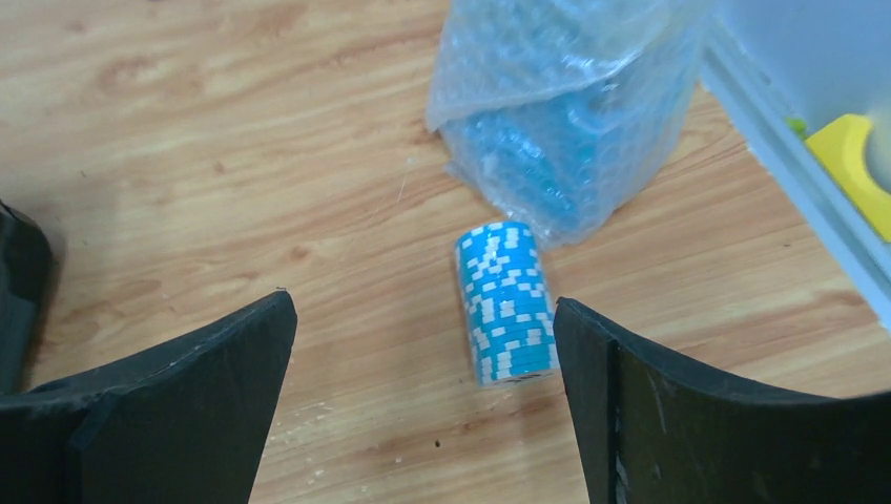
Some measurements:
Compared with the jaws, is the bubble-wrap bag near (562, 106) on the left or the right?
From what I can see, right.

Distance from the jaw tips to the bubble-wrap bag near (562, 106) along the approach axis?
Around 8 cm forward.

